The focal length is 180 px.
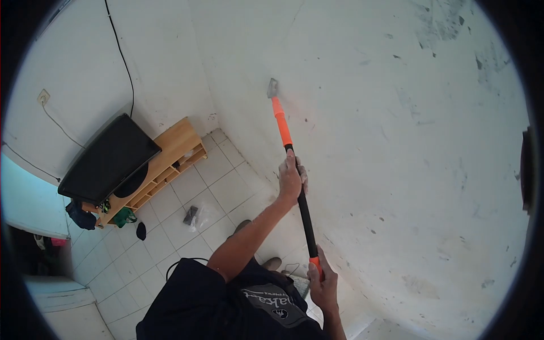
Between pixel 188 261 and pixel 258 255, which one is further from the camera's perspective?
pixel 258 255

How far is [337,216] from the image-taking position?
0.74 m

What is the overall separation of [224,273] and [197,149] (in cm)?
118.7

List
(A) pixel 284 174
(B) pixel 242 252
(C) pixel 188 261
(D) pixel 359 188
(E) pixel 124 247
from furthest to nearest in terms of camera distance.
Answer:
1. (E) pixel 124 247
2. (D) pixel 359 188
3. (A) pixel 284 174
4. (B) pixel 242 252
5. (C) pixel 188 261

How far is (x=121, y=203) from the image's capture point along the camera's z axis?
1055 millimetres

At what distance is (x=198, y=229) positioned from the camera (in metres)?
1.35

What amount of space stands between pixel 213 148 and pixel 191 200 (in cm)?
54.2

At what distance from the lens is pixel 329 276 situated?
0.33 meters

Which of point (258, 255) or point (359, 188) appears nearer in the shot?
point (359, 188)

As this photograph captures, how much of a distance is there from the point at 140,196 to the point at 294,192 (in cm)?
141.0

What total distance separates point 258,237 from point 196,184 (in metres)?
1.27

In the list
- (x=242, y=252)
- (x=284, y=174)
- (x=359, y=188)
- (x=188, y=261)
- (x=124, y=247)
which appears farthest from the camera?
(x=124, y=247)

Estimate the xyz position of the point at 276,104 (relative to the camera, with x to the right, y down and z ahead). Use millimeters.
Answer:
(23, -199, 501)

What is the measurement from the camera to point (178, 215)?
1.37m

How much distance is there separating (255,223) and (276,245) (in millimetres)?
1133

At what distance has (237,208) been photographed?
4.794 ft

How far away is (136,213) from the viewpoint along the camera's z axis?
1.36 metres

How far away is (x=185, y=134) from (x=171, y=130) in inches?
6.17

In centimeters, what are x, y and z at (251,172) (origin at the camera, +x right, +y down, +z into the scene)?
(-15.3, 1.6, 156.9)

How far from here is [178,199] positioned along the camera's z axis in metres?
1.44

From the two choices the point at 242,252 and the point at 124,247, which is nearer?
the point at 242,252

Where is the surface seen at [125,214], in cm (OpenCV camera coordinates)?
(-130.9, 40.3, 115.5)

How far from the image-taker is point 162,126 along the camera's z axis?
1.17m
